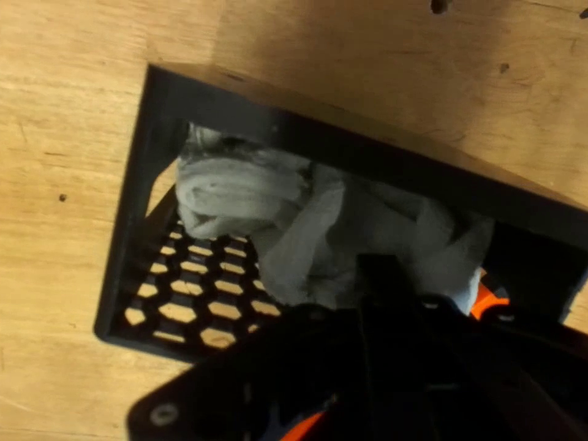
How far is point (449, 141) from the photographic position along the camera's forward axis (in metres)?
0.25

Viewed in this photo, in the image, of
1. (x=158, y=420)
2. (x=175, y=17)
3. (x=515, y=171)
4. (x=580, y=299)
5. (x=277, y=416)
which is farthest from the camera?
(x=580, y=299)

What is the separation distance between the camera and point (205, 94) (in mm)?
108

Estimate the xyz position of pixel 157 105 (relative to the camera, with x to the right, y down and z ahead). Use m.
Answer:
(-0.033, -0.028, 0.109)

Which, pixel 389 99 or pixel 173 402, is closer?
pixel 173 402

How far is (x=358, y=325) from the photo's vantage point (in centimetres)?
12.1

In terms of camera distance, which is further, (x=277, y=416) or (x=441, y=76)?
(x=441, y=76)

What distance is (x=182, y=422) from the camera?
8.3 centimetres

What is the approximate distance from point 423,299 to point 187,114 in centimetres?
8.2

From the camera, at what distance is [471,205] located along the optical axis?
0.409ft

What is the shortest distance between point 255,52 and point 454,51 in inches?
4.08

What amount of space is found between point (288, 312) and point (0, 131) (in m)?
0.21

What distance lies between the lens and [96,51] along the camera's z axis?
228mm

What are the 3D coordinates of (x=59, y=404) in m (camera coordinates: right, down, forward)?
(-0.155, 0.121, 0.296)

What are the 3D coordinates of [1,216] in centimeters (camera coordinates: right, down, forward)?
(-16.4, -0.2, 25.4)

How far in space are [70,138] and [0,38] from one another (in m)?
0.06

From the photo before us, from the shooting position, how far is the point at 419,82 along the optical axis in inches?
9.46

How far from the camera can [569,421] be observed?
7.5 centimetres

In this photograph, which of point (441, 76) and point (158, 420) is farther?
point (441, 76)

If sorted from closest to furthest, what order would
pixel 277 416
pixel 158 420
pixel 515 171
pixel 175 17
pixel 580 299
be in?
pixel 158 420, pixel 277 416, pixel 175 17, pixel 515 171, pixel 580 299

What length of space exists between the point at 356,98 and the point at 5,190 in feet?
0.65

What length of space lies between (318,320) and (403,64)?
0.17 metres

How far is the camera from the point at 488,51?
0.776ft
